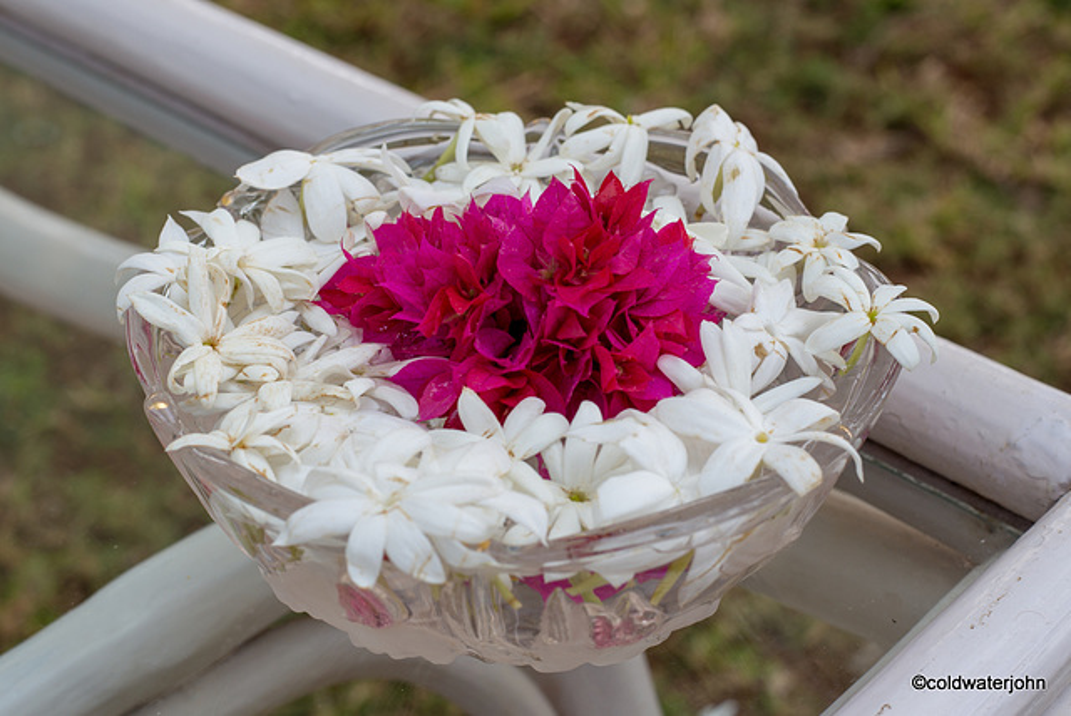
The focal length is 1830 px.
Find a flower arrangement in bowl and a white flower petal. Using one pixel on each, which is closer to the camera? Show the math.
Flower arrangement in bowl: at (514, 375), depth ≈ 41.2 cm
White flower petal: at (276, 169), depth ≈ 46.0 cm
Comparison: 41.2 < 46.0
Closer: flower arrangement in bowl
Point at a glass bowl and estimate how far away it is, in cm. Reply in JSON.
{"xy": [554, 569], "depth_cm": 38.3}
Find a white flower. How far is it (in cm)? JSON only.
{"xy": [392, 511], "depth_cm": 37.6}
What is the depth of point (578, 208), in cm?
41.8
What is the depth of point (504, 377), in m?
0.41
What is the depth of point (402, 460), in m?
0.39
